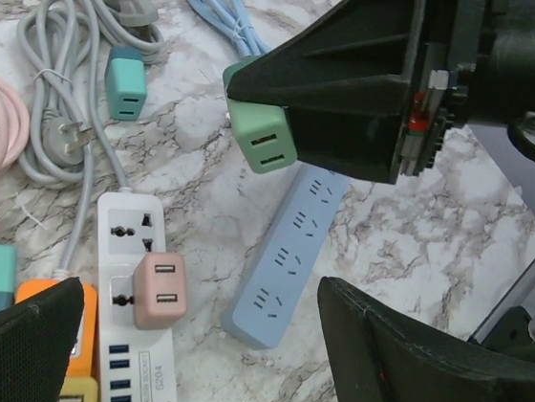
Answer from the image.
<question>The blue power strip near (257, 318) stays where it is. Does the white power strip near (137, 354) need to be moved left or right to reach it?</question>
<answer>right</answer>
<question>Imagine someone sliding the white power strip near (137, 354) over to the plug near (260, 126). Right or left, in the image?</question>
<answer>right</answer>
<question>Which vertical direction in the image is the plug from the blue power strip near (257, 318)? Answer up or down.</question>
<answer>up</answer>
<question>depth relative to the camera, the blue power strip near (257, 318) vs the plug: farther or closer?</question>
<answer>farther</answer>
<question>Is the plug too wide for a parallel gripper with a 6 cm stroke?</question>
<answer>nope</answer>
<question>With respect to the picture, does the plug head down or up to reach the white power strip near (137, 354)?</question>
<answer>down</answer>
